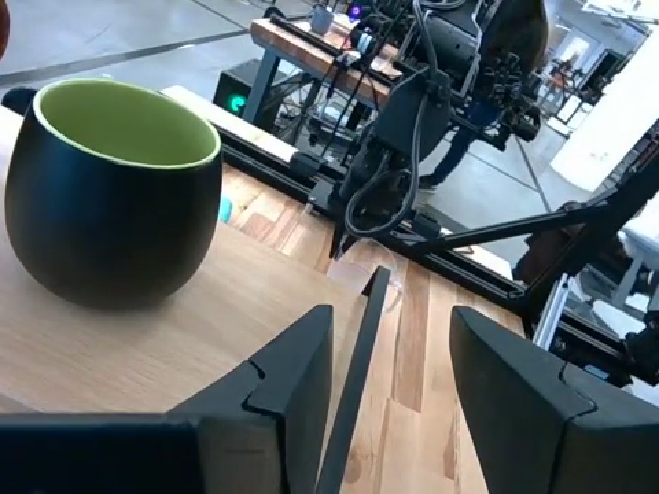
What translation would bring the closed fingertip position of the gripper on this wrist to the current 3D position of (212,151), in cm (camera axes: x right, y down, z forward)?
(-8.0, -7.2, 13.6)

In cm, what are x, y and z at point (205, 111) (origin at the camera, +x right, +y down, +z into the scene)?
(-23.4, -25.6, 86.0)

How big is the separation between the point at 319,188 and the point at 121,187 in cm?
57.5

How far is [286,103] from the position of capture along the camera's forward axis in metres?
2.73

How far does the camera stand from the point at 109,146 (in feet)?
0.86

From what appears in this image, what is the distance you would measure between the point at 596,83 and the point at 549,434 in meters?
5.77

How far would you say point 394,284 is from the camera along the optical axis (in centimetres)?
67.7

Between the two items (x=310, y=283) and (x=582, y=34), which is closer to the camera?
(x=310, y=283)

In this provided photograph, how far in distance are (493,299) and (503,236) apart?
0.429 ft

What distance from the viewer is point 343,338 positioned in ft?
1.07

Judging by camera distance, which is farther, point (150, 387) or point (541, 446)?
point (150, 387)

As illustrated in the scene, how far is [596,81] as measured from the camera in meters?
4.69

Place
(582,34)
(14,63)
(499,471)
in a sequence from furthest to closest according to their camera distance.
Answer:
(582,34) > (14,63) > (499,471)

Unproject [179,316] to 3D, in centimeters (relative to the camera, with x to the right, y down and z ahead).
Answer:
(-9.3, 4.3, 28.4)

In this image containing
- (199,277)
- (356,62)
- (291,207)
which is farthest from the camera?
(356,62)

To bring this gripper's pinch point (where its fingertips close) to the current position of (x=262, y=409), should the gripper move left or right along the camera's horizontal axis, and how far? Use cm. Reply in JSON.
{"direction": "left", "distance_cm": 2.6}

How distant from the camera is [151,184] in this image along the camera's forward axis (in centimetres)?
21.0

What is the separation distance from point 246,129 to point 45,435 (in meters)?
0.89

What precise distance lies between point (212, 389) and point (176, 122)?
0.751 feet

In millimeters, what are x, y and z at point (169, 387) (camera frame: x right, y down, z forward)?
(-86, 76, 244)

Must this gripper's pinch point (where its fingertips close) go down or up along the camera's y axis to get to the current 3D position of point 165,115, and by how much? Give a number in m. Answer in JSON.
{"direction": "up", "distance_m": 0.096}

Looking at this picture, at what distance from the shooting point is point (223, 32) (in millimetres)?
4541

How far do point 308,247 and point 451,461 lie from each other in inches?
13.61

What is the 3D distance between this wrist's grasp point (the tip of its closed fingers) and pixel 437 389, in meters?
0.48

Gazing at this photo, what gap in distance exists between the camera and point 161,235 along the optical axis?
0.23m

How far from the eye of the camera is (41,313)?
0.815 feet

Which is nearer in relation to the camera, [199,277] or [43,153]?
[43,153]
